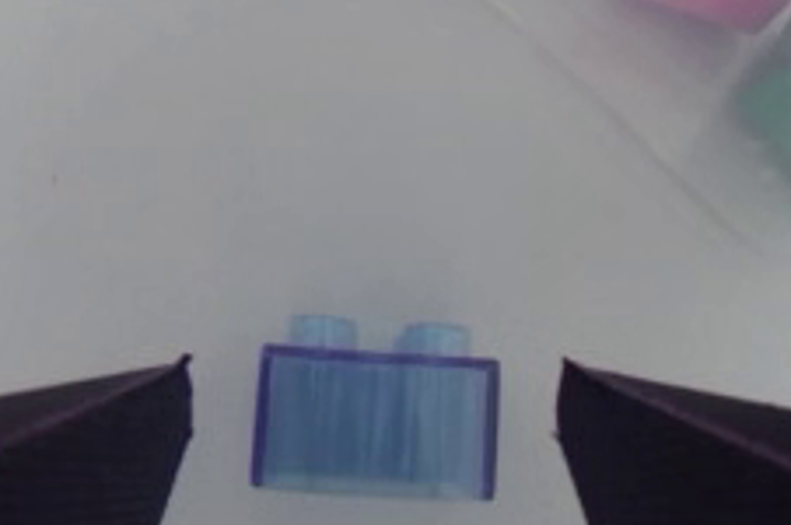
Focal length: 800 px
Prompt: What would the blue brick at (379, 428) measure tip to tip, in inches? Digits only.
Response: 1.2

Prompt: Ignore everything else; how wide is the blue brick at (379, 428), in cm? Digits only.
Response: 1.9

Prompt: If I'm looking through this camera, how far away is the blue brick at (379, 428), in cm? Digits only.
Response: 10.0

